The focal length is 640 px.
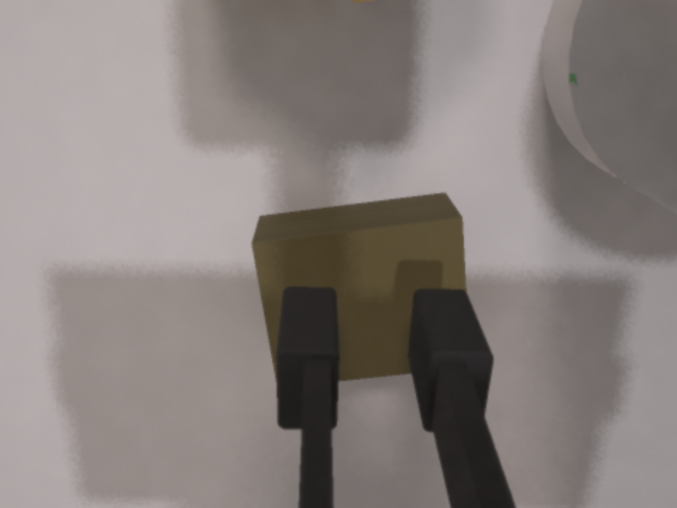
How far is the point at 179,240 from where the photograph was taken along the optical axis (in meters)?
0.14

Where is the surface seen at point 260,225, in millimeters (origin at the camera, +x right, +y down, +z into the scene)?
(-17, -6, 135)

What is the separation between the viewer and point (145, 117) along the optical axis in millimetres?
133

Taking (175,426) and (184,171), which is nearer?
(184,171)

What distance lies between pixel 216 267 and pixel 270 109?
38 mm

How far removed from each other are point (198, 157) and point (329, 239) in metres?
0.04

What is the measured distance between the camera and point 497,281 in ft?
0.49

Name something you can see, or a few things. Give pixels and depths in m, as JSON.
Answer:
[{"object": "block", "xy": [363, 271], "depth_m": 0.128}]

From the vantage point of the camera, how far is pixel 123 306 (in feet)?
0.49

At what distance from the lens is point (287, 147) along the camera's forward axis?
0.448 ft

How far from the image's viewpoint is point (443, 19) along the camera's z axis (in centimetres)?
12.8

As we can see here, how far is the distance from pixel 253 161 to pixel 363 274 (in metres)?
0.04

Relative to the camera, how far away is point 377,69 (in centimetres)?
13.1

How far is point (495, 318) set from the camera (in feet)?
0.50

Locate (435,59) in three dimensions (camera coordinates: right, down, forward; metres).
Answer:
(0.020, -0.039, 0.131)

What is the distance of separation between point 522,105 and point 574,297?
47 millimetres
